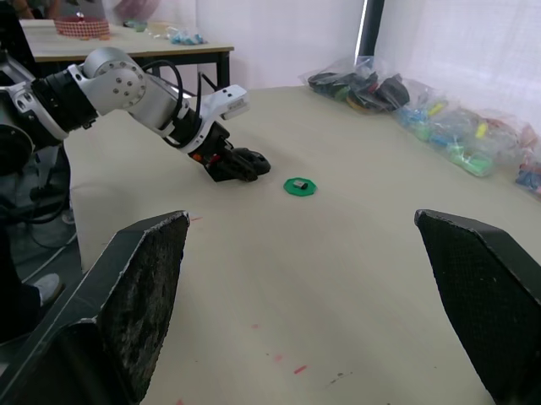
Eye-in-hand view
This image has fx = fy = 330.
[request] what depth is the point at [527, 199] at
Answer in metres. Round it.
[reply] 0.50
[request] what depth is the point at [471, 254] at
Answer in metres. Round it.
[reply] 0.07
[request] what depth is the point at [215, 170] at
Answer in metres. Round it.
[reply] 0.49
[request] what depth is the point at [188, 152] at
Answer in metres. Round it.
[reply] 0.46
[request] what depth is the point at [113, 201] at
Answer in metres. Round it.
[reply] 0.44
